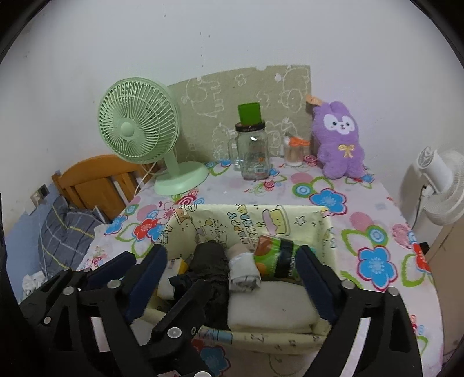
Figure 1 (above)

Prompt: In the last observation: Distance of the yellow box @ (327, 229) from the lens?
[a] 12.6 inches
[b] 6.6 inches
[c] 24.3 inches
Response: [b] 6.6 inches

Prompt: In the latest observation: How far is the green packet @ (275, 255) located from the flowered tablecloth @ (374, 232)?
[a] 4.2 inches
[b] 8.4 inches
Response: [b] 8.4 inches

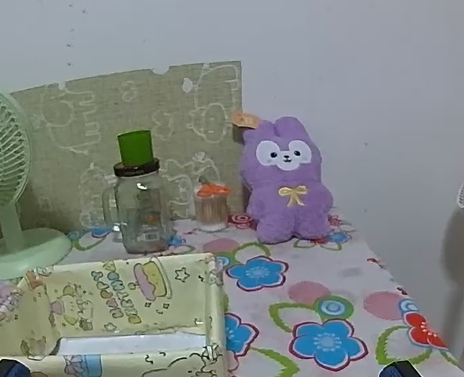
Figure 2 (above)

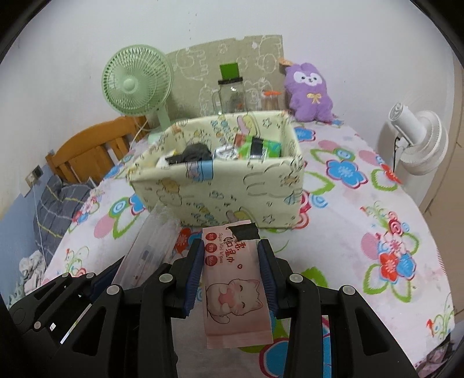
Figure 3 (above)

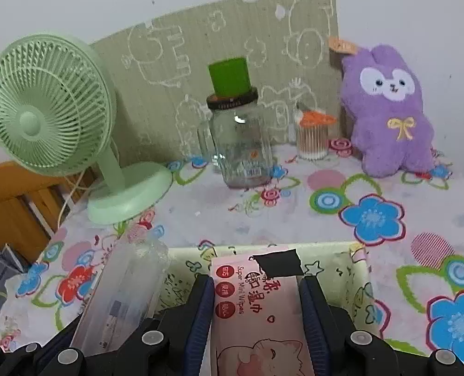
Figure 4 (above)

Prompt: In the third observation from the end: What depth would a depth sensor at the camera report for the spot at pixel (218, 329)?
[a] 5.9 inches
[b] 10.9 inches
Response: [b] 10.9 inches

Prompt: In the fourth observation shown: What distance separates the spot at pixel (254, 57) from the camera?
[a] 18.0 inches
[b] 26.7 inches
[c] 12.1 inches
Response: [a] 18.0 inches

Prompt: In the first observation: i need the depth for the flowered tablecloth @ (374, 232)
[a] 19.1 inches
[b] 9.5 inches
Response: [b] 9.5 inches

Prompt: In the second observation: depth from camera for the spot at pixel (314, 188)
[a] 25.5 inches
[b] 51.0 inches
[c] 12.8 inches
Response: [a] 25.5 inches

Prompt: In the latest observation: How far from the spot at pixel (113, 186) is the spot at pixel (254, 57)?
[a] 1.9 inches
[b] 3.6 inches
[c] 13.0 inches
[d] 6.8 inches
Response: [c] 13.0 inches

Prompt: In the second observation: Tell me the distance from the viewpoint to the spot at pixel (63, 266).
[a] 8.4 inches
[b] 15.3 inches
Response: [b] 15.3 inches

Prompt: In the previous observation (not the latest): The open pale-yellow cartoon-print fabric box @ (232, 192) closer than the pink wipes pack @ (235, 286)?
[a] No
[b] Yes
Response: [a] No

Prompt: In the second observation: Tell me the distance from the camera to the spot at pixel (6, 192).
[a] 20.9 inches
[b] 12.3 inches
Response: [a] 20.9 inches

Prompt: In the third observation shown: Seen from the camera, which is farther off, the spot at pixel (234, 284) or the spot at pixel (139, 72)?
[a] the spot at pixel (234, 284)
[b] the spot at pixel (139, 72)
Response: [b] the spot at pixel (139, 72)

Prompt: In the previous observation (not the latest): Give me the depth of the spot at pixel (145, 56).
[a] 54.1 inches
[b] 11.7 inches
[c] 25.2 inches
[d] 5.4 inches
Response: [b] 11.7 inches

